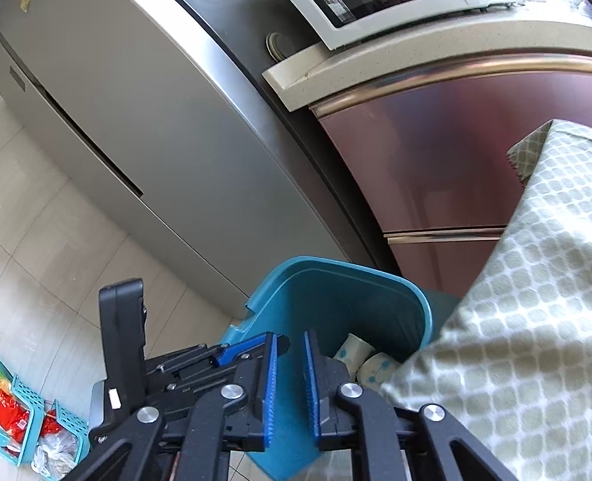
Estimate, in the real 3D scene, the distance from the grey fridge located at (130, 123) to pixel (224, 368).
Measured in 3D, the distance from the grey fridge located at (130, 123) to pixel (224, 368) is 0.543 meters.
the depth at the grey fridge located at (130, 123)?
From the lens, the grey fridge located at (130, 123) is about 0.460 meters away.
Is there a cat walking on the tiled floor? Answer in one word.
No
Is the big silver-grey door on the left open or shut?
It's shut.
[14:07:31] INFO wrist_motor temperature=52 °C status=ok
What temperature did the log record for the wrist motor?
The log recorded a wrist motor temperature of 52 °C.
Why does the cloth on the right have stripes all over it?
It has pale rounded spots, not stripes.
